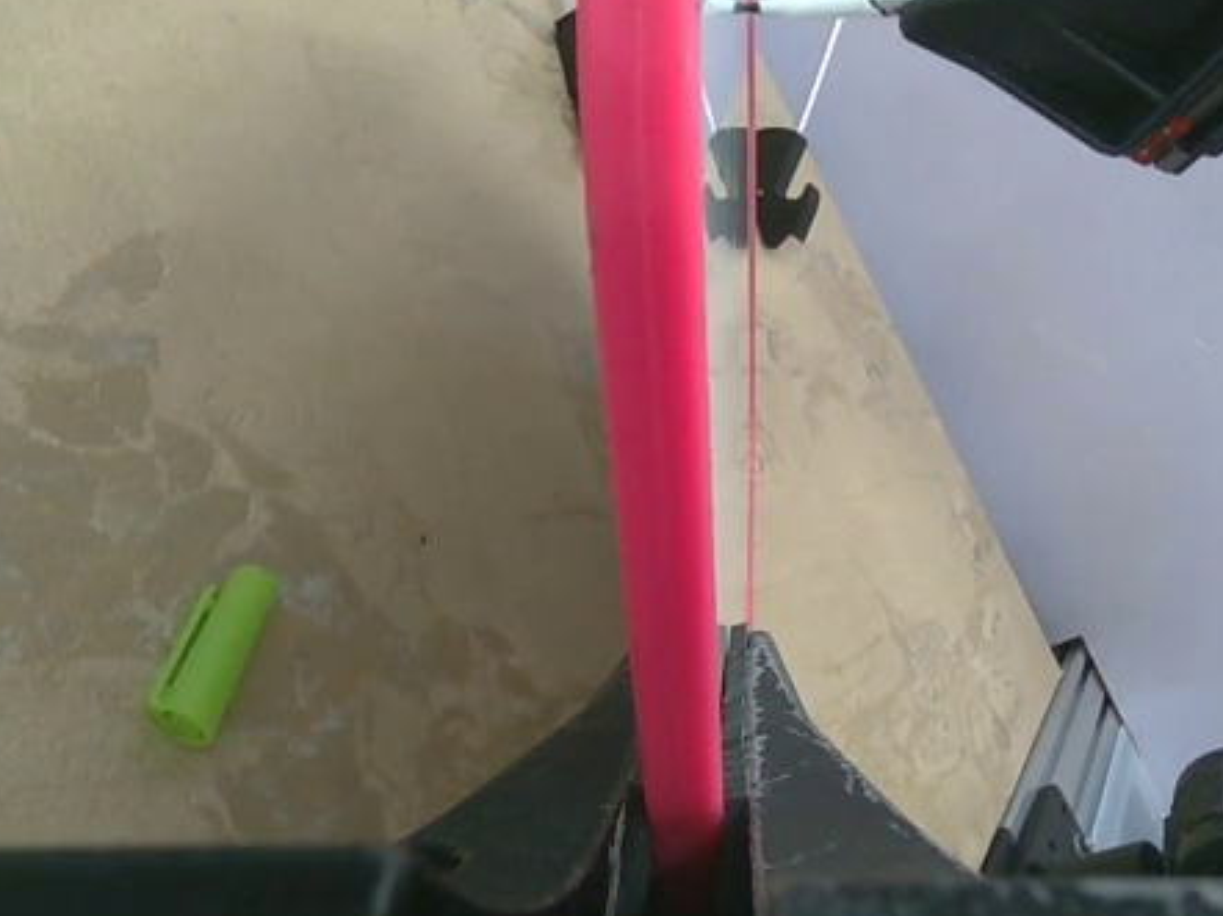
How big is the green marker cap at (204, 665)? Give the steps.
Real size ≈ 4.2 cm
Endpoints: (173, 737), (249, 564)
Size in the image = √((249 - 173)² + (737 - 564)²) = 189 px
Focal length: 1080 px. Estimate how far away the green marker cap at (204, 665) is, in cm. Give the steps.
Depth = focal length · real size / size in the image = 1080 · 4.2 / 189 = 24.0 cm
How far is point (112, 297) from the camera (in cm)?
25.1
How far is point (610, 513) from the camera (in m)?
0.380
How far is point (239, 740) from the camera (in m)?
0.233
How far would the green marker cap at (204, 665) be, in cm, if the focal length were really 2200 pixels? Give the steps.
Depth = focal length · real size / size in the image = 2200 · 4.2 / 189 = 48.9 cm
